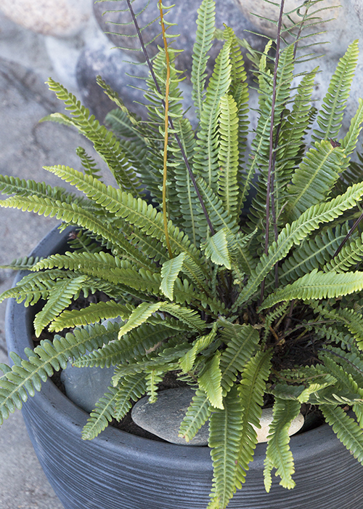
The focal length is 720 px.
Which one is closer to the lens, the arching frond at [280, 444] or the upright frond at [337, 96], in this image? Return JSON. -> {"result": "arching frond"}
Estimate depth: the green frond at [128, 209]. I need it in millimetres. Return JSON. -> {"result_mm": 768}
Measure the straight-line distance from the arching frond at [280, 444] to the upright frond at [337, 96]. I need it in millimetres. Return JSON. -> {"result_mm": 397}
